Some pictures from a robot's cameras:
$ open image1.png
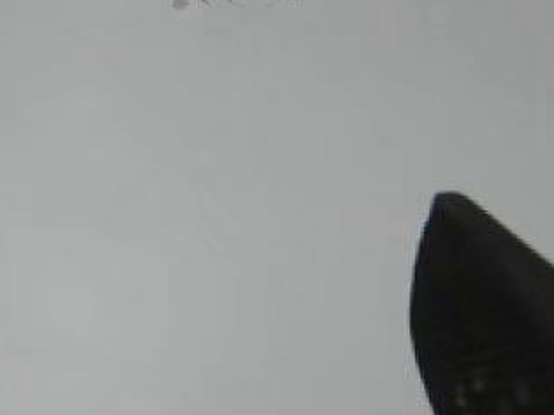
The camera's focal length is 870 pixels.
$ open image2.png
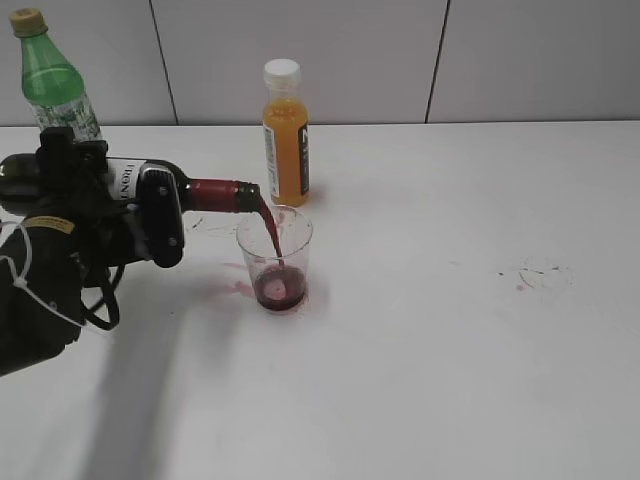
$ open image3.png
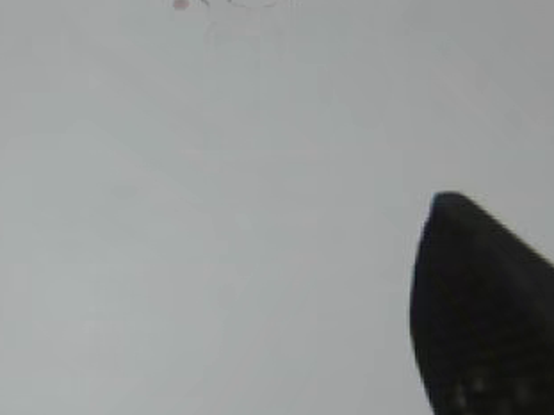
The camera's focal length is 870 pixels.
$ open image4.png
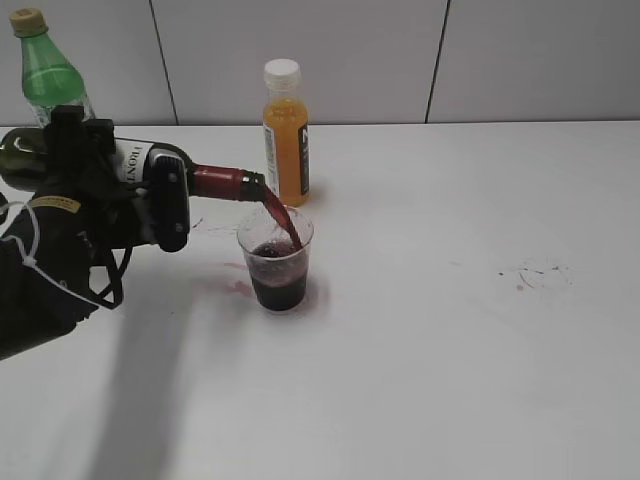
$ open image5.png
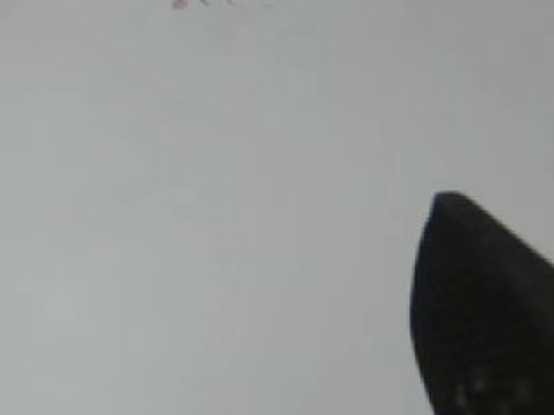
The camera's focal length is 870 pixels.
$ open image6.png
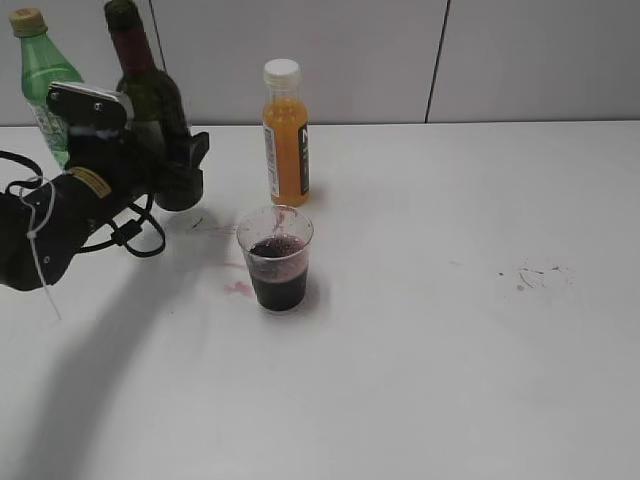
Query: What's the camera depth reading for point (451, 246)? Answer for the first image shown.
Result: 11 centimetres, roughly.
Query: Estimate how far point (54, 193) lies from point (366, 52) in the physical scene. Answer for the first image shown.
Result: Close to 16 centimetres.
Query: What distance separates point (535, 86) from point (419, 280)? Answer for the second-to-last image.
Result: Close to 30 centimetres.
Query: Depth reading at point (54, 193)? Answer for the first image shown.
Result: About 38 centimetres.
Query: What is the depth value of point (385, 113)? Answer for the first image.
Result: Roughly 39 centimetres from the viewpoint.
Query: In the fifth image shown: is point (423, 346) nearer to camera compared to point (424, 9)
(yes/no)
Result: yes
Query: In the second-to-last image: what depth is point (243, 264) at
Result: Approximately 36 centimetres.
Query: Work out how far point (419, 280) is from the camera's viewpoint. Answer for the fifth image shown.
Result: I'd say 12 centimetres.
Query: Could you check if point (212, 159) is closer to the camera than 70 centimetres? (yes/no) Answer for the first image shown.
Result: yes
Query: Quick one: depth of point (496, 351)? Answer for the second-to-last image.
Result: It's 10 centimetres away.
